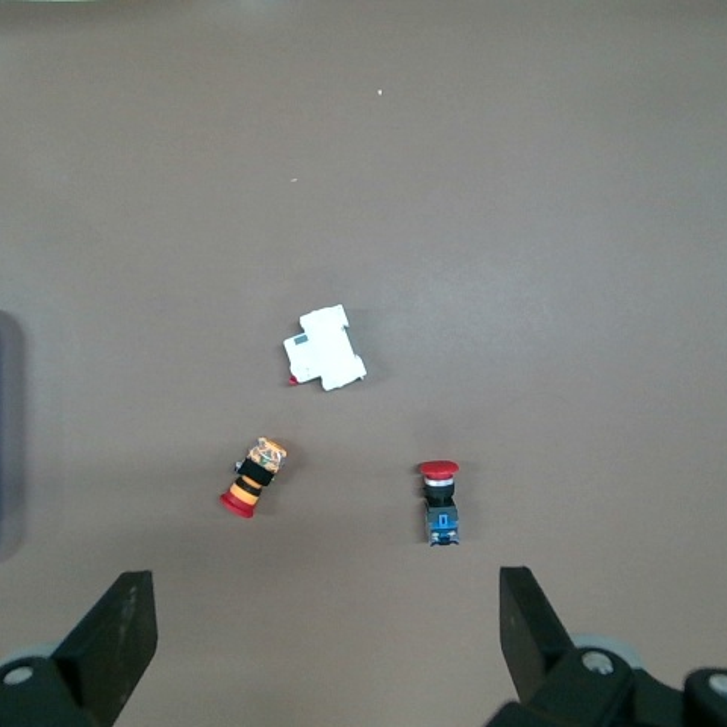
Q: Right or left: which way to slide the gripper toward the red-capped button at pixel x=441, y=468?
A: right
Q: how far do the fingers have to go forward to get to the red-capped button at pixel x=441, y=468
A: 402 mm
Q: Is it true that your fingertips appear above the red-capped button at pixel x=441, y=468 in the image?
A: no
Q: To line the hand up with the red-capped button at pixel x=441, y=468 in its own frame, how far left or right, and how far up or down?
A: 89 mm to the right and 88 mm down
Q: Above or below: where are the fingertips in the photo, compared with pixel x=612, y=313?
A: below
